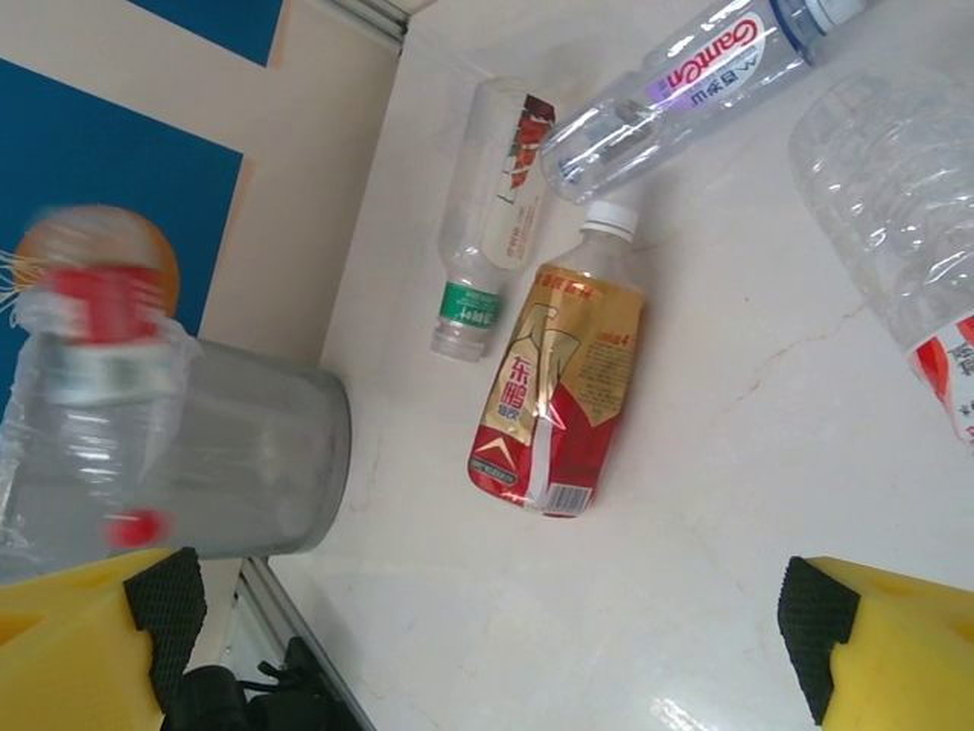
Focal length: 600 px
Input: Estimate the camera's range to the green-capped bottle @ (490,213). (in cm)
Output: Around 41.7 cm.
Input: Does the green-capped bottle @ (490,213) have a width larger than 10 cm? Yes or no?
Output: no
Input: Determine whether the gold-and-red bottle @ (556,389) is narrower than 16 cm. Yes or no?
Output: yes
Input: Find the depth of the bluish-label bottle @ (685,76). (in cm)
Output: It's 30.5 cm away.
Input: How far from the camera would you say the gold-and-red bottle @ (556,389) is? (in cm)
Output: 33.0 cm, roughly.
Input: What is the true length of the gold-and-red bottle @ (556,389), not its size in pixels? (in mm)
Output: Roughly 178 mm.
